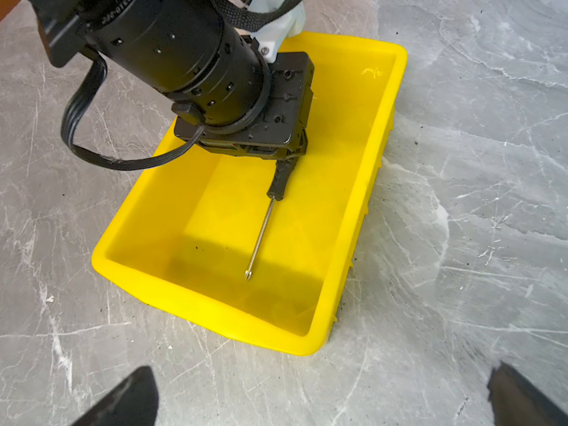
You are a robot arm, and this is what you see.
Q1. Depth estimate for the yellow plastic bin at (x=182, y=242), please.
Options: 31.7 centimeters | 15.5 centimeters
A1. 31.7 centimeters

